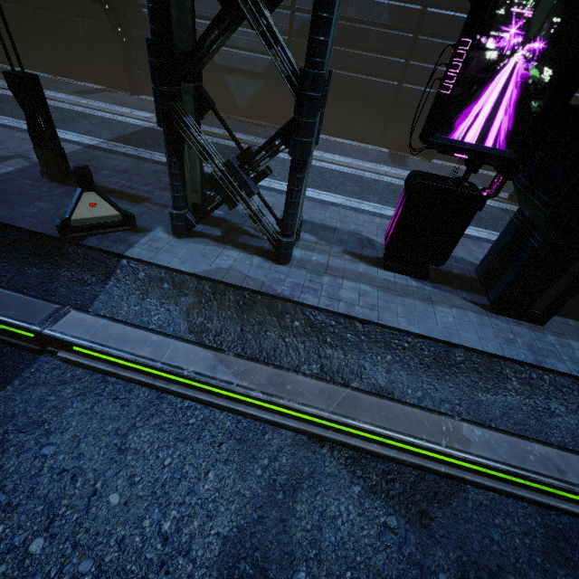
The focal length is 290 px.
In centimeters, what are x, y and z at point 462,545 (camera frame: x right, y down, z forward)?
(250, 370, 418)

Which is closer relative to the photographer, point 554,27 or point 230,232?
point 554,27

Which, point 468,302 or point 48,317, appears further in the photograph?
point 468,302

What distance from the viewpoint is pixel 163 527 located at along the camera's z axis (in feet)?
12.6

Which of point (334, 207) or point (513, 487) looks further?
point (334, 207)

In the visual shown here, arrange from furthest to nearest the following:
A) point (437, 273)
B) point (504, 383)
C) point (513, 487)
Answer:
1. point (437, 273)
2. point (504, 383)
3. point (513, 487)

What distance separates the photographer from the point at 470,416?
5582 mm

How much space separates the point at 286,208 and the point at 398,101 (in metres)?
13.8

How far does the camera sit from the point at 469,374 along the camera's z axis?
578 cm

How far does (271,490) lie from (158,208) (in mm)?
7173

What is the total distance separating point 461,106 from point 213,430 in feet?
23.2

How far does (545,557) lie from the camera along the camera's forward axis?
13.8ft

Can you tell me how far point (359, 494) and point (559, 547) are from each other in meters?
3.05

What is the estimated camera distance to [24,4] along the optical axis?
53.8 feet

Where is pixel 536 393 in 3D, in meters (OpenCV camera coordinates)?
(4.86, 2.05, 5.68)

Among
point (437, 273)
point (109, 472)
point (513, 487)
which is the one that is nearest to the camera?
point (109, 472)

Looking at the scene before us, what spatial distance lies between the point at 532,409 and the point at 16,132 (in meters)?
17.4

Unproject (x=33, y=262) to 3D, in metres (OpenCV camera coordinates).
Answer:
(-5.77, -0.60, 6.52)

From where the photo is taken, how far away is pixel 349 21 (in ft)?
45.9

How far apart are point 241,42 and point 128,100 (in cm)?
707

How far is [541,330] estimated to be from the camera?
252 inches

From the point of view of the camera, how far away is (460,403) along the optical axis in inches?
223

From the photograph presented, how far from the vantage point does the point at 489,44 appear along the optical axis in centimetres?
456
